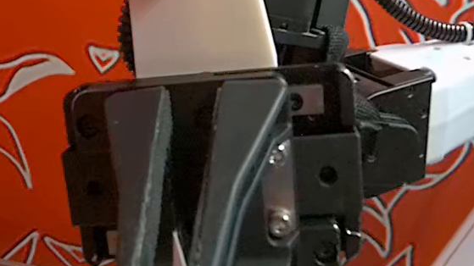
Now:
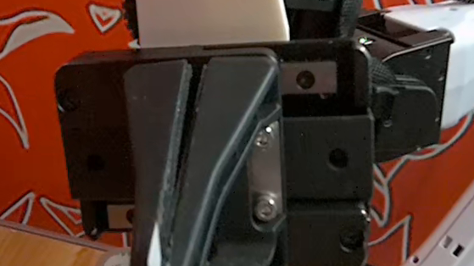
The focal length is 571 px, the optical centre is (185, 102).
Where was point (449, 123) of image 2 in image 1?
[437, 158]
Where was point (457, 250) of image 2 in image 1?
out of view
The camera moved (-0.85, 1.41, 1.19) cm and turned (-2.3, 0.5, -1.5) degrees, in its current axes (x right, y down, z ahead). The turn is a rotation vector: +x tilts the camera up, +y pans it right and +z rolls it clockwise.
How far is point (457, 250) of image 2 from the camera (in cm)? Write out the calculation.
In image 1: out of view, so can't triangulate
Estimated depth ≈ 41.4 cm
